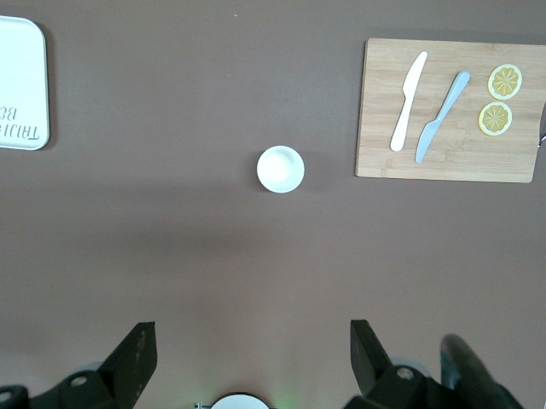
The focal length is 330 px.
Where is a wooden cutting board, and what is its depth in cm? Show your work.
Location: (461, 153)
Edges: (448, 179), (454, 42)
Size in pixels = sqrt((454 - 448)^2 + (179 - 42)^2) = 137 px
Physical size: about 23.9 cm
Depth = focal length * physical size / size in pixels = 330 * 23.9 / 137 = 57.6 cm
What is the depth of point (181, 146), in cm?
60.5
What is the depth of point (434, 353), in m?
0.693
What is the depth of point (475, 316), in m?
0.677
